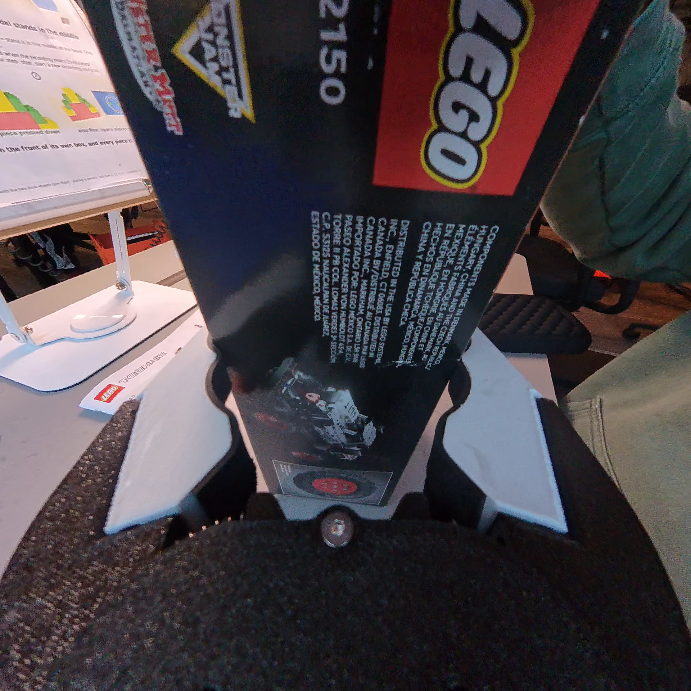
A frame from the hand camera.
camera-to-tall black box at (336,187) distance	6.1 cm
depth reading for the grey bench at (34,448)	25.5 cm
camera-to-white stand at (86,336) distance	36.9 cm
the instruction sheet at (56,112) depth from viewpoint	29.9 cm
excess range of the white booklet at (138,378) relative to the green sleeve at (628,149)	11.7 cm
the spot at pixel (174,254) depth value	60.4 cm
